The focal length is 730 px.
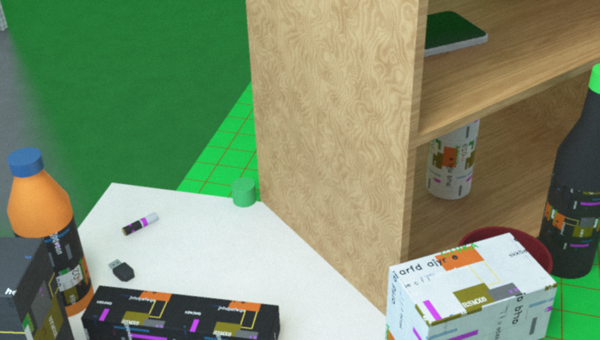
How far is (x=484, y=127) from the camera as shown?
100.2 cm

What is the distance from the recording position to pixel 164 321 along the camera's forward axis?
692 mm

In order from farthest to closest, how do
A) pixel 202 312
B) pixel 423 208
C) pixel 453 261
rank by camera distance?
pixel 423 208 → pixel 202 312 → pixel 453 261

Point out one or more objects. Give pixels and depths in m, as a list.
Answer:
- bottle (50, 222): 0.680 m
- USB stick (122, 270): 0.788 m
- battery (140, 224): 0.853 m
- cylinder (243, 192): 0.873 m

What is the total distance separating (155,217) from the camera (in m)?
0.863

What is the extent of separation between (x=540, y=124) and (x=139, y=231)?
21.86 inches

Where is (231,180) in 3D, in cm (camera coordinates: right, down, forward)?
(-8.8, 1.3, 93.3)

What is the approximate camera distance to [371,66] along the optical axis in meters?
0.605

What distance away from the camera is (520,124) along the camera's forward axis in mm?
1005

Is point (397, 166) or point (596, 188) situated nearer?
point (397, 166)

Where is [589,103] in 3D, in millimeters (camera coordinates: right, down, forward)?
(268, -62, 677)

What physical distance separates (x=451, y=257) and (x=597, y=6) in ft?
1.377

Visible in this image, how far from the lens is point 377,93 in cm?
61.2

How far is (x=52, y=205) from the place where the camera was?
67.8 cm

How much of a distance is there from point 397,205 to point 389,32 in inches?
6.23

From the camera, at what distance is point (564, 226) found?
2.424 feet

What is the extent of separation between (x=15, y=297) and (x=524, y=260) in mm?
377

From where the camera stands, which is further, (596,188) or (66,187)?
(66,187)
